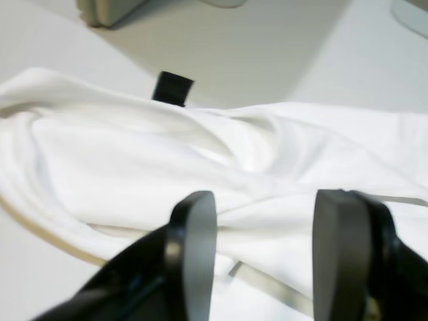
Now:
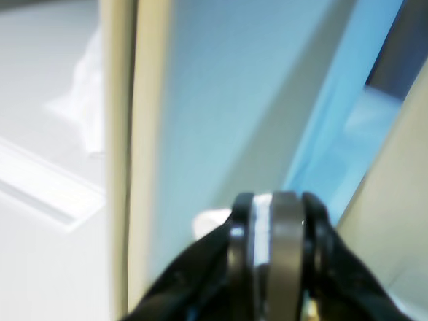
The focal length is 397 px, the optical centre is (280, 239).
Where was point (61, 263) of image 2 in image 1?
out of view
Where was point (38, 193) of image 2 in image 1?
out of view
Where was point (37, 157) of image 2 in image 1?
out of view
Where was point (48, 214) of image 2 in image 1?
out of view
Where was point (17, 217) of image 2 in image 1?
out of view
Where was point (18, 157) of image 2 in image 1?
out of view
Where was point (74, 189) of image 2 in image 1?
out of view
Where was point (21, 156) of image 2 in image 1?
out of view
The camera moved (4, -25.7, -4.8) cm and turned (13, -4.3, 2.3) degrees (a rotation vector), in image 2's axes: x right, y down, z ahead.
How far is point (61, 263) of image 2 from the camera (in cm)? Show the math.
Same point in image 1: out of view, so can't triangulate
Depth ≈ 50.8 cm
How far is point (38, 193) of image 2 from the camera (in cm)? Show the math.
Same point in image 1: out of view, so can't triangulate
Depth ≈ 54.7 cm
